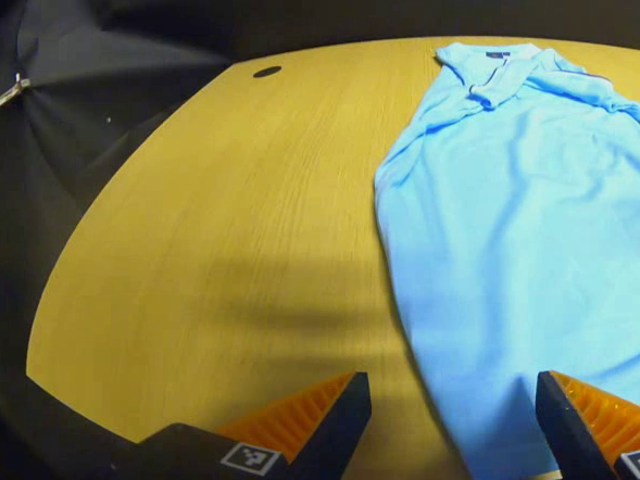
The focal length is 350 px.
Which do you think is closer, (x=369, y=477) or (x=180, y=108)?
(x=369, y=477)

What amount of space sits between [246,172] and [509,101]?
286 mm

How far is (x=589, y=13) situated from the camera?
40.0 cm

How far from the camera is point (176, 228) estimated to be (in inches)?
11.90

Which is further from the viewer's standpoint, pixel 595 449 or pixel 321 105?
pixel 321 105

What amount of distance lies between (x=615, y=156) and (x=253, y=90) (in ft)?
1.657

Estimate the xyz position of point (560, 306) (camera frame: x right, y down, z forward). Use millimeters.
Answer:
(125, 44, 154)

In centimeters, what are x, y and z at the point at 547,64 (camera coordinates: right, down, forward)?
(29.3, -29.1, 36.2)

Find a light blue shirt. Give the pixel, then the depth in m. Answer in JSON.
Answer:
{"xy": [546, 239], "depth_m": 0.184}

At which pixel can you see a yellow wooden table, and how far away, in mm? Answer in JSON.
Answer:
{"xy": [220, 196], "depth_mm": 317}

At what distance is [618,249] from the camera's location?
16.0 cm

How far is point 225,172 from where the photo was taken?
0.345 metres

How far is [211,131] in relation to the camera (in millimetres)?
430

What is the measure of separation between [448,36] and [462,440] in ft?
2.361

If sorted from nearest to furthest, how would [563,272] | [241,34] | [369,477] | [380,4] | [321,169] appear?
[369,477], [563,272], [321,169], [380,4], [241,34]

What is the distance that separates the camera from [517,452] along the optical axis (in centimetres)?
11.3

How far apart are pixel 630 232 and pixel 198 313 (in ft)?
0.988

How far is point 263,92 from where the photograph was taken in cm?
48.9

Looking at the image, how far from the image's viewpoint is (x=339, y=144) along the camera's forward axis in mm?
325
